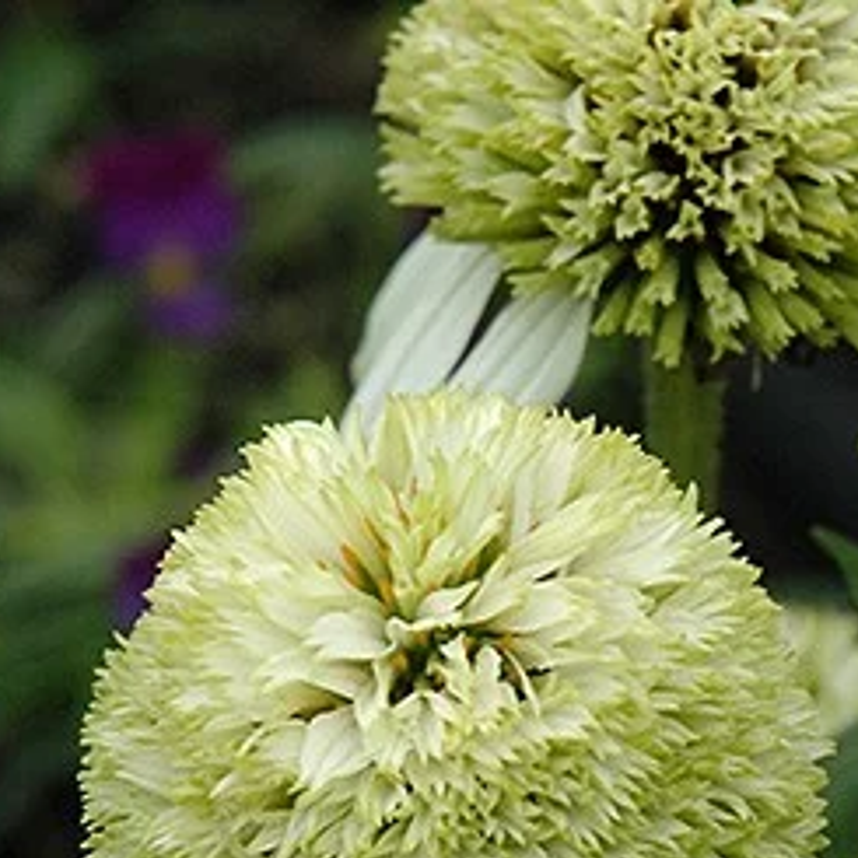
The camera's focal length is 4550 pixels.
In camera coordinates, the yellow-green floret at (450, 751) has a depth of thirty-five centimetres.
